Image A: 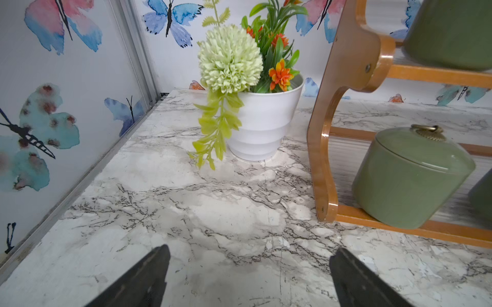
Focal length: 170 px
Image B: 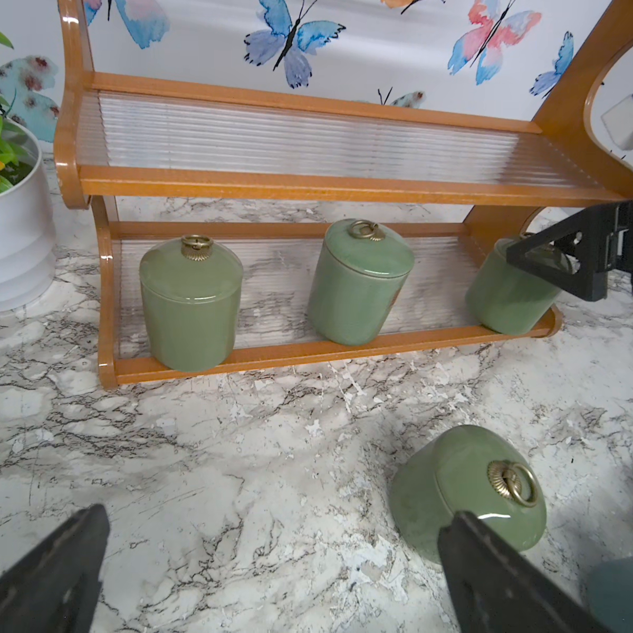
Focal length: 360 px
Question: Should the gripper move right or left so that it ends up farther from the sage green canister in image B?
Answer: Left.

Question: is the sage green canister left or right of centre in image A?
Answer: Right.

